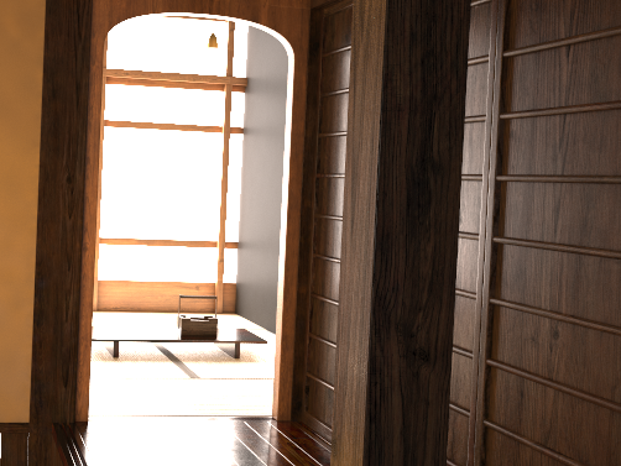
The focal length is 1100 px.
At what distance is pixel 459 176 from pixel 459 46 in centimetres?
15

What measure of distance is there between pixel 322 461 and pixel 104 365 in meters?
2.38

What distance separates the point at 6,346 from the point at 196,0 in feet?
6.02

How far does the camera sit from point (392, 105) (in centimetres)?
127

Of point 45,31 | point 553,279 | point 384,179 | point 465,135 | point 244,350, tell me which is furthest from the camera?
point 244,350

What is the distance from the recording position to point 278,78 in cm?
857

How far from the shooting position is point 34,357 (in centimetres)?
496

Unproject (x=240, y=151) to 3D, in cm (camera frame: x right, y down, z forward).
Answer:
(-90, -105, 1402)

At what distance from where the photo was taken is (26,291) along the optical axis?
4941mm

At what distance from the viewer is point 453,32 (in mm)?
1287

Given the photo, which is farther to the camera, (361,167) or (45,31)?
(45,31)

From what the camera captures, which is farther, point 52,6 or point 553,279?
point 52,6

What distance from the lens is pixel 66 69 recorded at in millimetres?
4933

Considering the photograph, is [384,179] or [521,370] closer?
[384,179]

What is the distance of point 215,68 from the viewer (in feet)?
46.9

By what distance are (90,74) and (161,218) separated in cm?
872

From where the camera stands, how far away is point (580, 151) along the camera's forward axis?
3074 mm

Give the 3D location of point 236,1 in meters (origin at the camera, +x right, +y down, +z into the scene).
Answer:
(-0.35, -1.10, 5.17)

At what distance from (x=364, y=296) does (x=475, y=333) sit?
234cm

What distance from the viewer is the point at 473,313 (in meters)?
3.64

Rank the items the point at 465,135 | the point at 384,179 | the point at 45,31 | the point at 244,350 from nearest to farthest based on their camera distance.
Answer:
the point at 384,179, the point at 465,135, the point at 45,31, the point at 244,350

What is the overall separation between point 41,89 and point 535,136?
250 cm

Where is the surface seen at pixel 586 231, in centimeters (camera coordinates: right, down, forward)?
(74, 0, 303)
